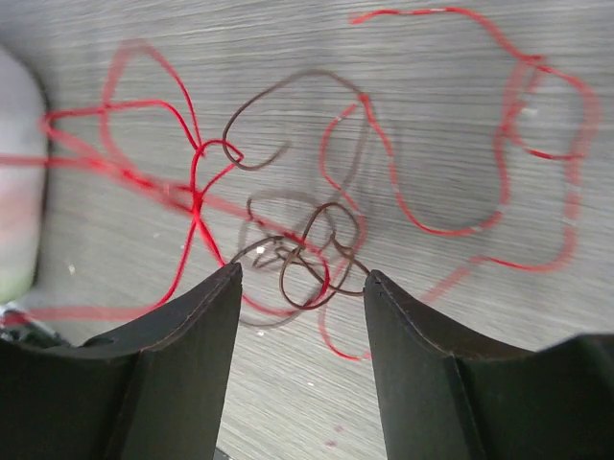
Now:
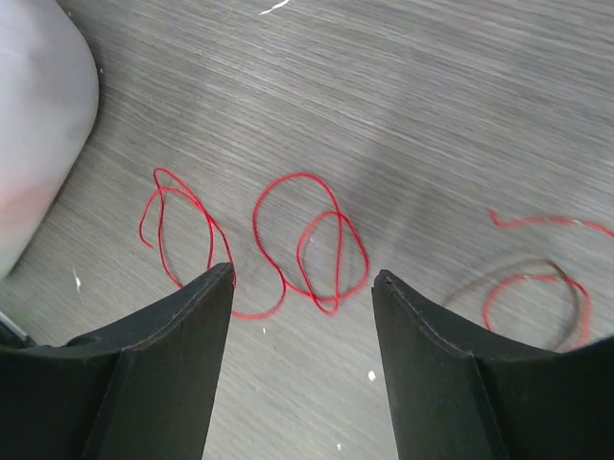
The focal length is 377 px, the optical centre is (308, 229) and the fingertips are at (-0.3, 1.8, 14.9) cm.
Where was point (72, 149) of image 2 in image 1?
[34, 150]
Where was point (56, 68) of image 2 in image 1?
out of view
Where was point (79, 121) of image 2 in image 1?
[29, 124]
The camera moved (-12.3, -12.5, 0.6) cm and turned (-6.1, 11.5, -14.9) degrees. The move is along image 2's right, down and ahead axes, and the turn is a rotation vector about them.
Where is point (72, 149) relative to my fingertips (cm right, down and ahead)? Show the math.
Same point in image 1: (34, 150)
Lens distortion: small
Without the rotation = (34, 150) rotated by (6.1, -11.5, 14.9) degrees = (-74, -9)
Shift in y = -9 - 149 = -158 px
Pixels from centre = -9 - 229 = -238 px
Depth = (focal length · move down - pixels from centre · move ahead) / shift = (377 · (-12.5) - (-238) · 0.6) / (-158) = (-4712.5 - (-142.8)) / (-158) = -4569.7 / (-158) = 28.9 cm
Right of the camera ≈ -18.3 cm
Down from the camera ≈ -6.3 cm
Offset = (right, down, depth) - fingertips = (-18.3, -6.3, 28.9) - (-0.3, 1.8, 14.9) = (-18.0, -8.1, 14.0) cm
Between the fingers? no
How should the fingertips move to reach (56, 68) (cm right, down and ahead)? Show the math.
Same point in image 1: out of view, so can't triangulate
Depth ≈ 25.1 cm
Right of the camera ≈ -17.0 cm
Down from the camera ≈ -10.9 cm
Offset = (right, down, depth) - fingertips = (-17.0, -10.9, 25.1) - (-0.3, 1.8, 14.9) = (-16.7, -12.7, 10.2) cm
Between the fingers? no
